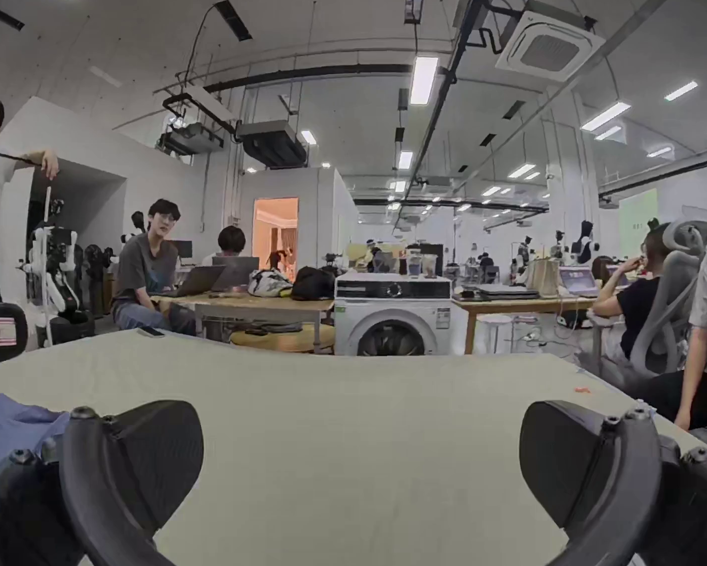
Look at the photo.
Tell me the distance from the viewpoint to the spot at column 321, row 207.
about 629.9 cm
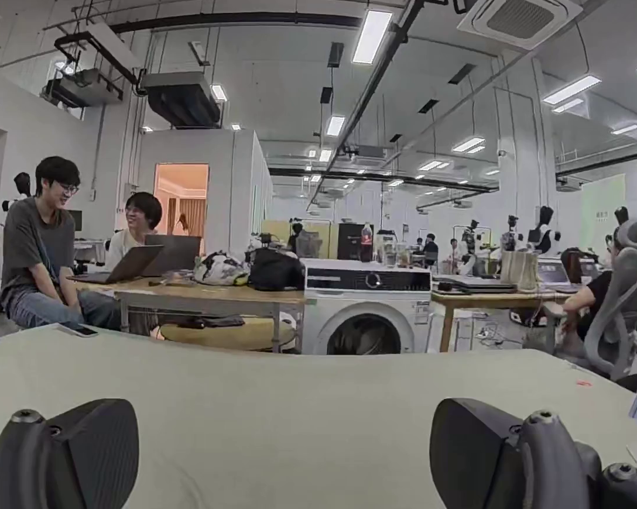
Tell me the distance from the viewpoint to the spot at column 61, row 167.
about 122.2 cm
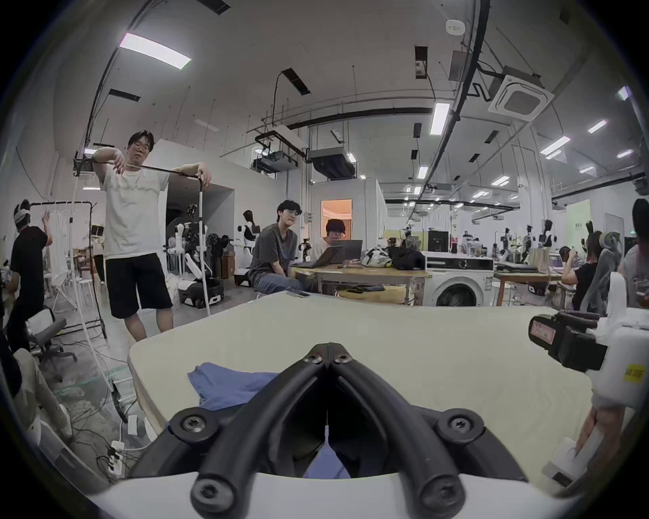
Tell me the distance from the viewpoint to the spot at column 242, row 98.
about 403.5 cm
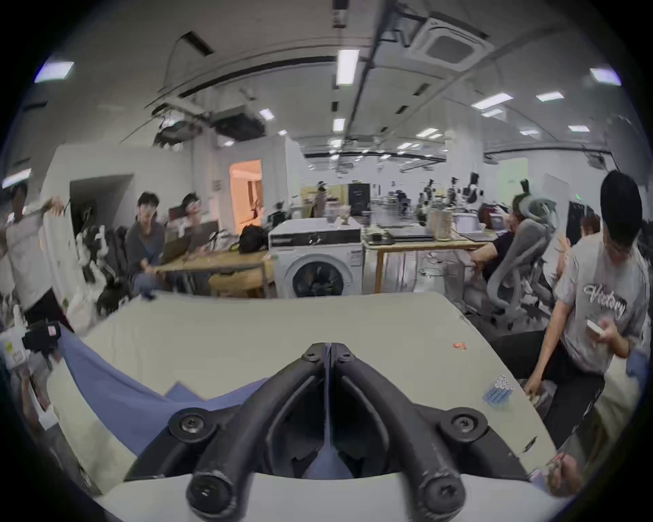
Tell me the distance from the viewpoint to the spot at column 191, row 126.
about 363.7 cm
